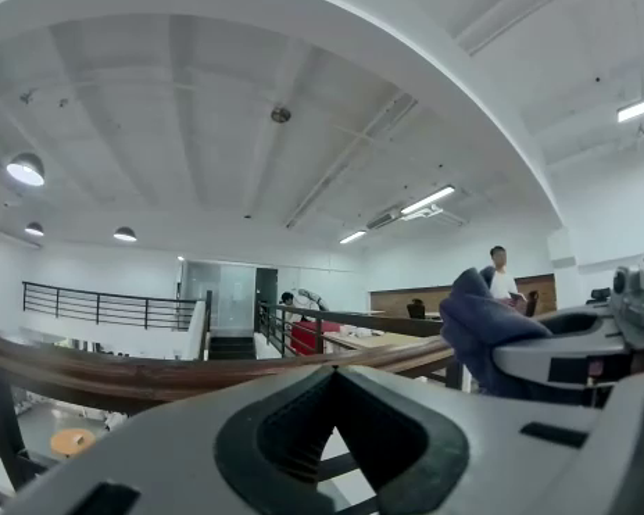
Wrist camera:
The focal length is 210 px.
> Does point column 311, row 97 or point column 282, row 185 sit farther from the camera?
point column 282, row 185
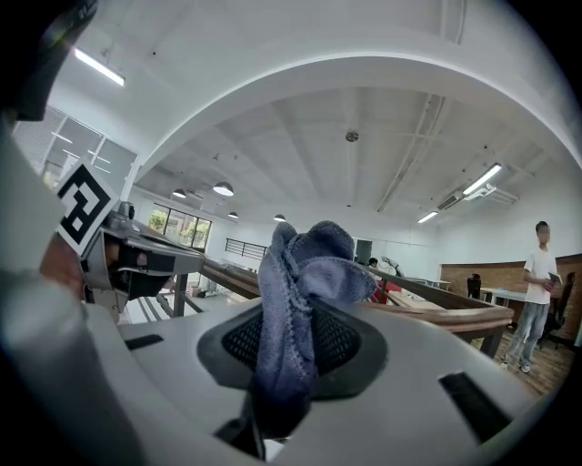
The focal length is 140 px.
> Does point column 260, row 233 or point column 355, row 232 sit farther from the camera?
point column 260, row 233
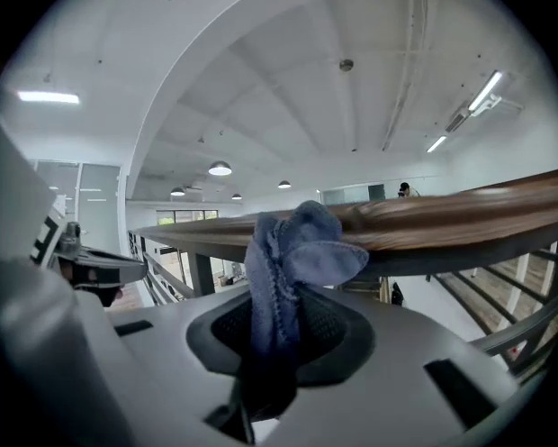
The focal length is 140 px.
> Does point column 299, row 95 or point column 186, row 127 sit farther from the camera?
point column 186, row 127
